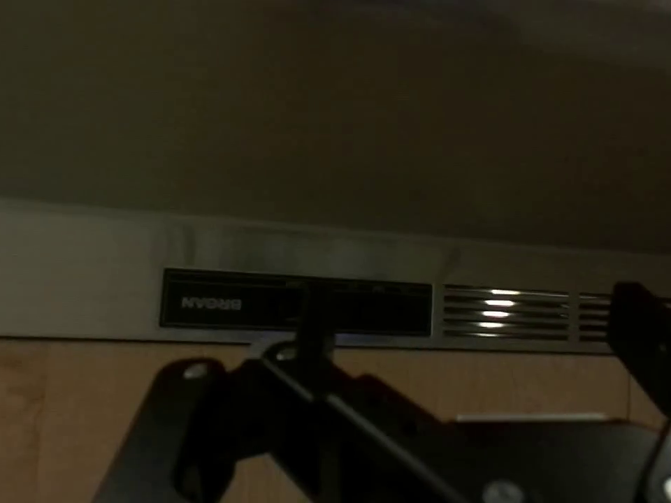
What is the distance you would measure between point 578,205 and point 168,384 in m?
0.24

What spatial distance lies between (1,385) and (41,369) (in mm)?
18

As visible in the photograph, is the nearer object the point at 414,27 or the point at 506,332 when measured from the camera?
the point at 414,27

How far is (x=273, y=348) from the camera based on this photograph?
117 millimetres

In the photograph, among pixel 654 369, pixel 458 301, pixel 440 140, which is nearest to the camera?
pixel 654 369

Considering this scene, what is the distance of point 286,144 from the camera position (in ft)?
0.73

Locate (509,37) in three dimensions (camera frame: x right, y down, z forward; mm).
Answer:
(59, -73, 170)

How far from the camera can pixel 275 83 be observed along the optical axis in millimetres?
190

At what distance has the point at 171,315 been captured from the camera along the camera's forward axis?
27.1 centimetres

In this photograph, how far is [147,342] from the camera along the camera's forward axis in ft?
0.89

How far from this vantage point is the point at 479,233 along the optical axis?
11.85 inches

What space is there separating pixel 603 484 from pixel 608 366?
0.27m

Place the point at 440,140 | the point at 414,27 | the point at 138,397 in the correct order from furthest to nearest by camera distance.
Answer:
the point at 138,397, the point at 440,140, the point at 414,27

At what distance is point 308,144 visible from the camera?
0.22m

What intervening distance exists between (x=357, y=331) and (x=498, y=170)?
115 mm

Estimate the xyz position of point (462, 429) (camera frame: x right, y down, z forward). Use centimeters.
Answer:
(2.2, 3.1, 8.6)

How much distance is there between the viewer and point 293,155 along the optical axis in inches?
9.04

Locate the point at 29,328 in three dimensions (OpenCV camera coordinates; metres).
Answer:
(-0.146, 0.037, 0.260)

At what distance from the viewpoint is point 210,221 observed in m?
0.28

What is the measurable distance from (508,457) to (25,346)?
0.25m

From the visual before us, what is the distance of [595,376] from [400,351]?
0.13 m

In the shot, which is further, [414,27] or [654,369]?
[414,27]
